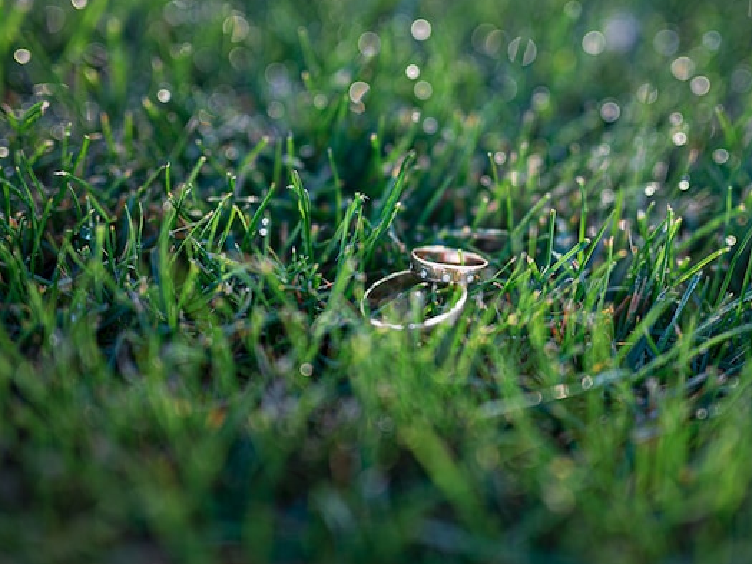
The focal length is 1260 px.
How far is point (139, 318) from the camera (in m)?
0.248
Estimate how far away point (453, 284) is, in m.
0.267
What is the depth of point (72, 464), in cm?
21.9
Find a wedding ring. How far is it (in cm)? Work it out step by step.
Pixel: (400, 288)
Opposite edges: (363, 297), (463, 307)
Size in the image = sqrt((463 - 363)**2 + (307 - 297)**2) = 100 px
Actual size ~ 2.2 cm
Depth = focal length * actual size / size in the image = 1260 * 2.2 / 100 = 27.7 cm
